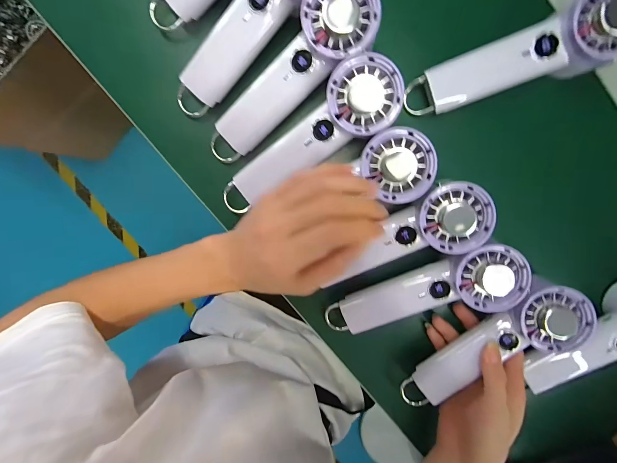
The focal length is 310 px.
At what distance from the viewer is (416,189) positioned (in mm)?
273

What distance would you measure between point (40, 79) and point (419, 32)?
0.720 meters

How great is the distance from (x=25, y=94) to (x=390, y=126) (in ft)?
2.524

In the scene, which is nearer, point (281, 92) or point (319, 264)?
point (319, 264)

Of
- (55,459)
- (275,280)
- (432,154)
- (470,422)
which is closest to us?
(55,459)

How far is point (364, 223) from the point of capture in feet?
0.715

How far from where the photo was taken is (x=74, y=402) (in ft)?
0.605

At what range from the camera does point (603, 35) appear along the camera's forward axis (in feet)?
0.841

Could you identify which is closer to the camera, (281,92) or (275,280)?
(275,280)

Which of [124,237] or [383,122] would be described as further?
[124,237]

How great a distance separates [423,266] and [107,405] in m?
0.287

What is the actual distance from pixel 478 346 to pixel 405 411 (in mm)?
126

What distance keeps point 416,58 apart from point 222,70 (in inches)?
10.19

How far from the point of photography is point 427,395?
1.068 feet

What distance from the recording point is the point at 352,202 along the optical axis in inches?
8.47

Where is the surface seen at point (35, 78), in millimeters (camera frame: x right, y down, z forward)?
(-543, -305, 615)

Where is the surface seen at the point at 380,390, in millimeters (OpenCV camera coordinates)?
(85, 186, 363)

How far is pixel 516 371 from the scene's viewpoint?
319 millimetres

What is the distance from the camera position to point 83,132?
30.67 inches

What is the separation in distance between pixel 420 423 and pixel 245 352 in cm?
23.1

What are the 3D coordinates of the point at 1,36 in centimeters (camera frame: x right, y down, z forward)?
(-84.2, -53.5, 84.7)

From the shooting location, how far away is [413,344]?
0.355 meters

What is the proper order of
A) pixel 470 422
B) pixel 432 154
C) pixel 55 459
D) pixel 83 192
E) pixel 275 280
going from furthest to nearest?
pixel 83 192, pixel 470 422, pixel 432 154, pixel 275 280, pixel 55 459
